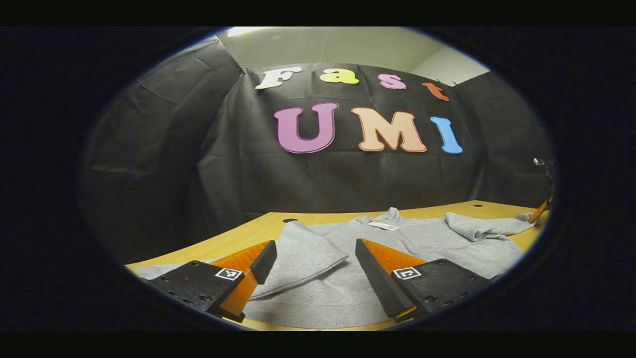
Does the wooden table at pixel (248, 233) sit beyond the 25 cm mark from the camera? Yes
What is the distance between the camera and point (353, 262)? Approximately 20.7 cm
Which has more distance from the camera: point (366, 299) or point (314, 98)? Point (314, 98)
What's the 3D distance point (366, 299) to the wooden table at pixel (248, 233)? Approximately 35.7 cm
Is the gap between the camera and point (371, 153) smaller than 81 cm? Yes
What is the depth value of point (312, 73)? Approximately 64.5 cm
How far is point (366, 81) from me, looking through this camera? Approximately 62.7 cm
